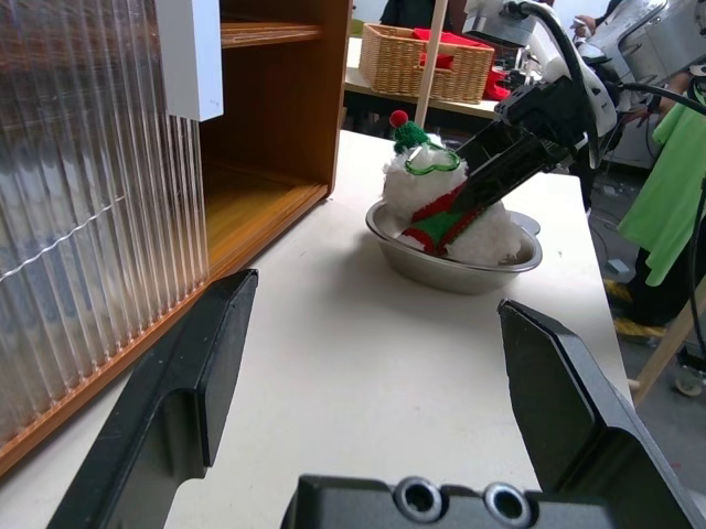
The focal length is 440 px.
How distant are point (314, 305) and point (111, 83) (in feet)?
0.615

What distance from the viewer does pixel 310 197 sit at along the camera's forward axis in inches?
16.65

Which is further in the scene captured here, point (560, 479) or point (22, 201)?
point (22, 201)

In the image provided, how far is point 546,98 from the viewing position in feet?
0.958

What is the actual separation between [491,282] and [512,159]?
9.4 centimetres

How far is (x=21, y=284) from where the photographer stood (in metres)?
0.163

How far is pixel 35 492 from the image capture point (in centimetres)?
18.0

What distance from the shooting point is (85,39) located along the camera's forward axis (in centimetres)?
16.1

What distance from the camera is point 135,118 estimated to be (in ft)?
0.627

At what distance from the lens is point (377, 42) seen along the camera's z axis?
1009 millimetres

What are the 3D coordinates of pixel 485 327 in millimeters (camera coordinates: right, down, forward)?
(96, 44, 314)

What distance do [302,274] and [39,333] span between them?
194 millimetres

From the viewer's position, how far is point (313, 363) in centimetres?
26.5

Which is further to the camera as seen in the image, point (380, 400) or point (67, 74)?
point (380, 400)

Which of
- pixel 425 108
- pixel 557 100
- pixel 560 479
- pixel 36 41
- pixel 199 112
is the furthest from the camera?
pixel 425 108

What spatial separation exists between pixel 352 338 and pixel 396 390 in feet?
0.165

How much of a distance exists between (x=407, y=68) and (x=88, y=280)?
94.5cm

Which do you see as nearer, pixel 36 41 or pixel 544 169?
pixel 36 41

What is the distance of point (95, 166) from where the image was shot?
0.179m

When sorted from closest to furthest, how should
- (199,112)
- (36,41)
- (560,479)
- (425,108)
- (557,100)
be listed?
(560,479), (36,41), (199,112), (557,100), (425,108)

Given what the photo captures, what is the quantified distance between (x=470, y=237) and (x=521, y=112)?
3.78 inches

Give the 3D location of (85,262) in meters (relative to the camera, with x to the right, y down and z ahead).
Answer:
(-0.116, -0.002, 0.188)

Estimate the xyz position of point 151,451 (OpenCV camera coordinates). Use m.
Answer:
(-0.029, 0.027, 0.062)
